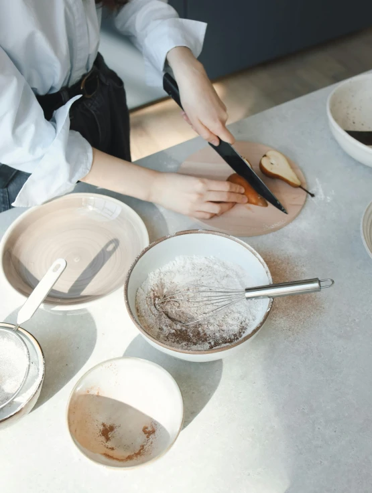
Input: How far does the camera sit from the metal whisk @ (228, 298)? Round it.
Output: 0.85 meters
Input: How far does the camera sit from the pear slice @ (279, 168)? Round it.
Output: 1.03 meters
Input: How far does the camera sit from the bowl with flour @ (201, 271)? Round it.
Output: 0.89 meters
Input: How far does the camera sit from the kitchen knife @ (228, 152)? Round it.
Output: 1.02 meters
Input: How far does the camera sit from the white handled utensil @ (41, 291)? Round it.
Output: 0.83 meters
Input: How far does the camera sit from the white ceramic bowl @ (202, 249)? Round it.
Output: 0.90 meters
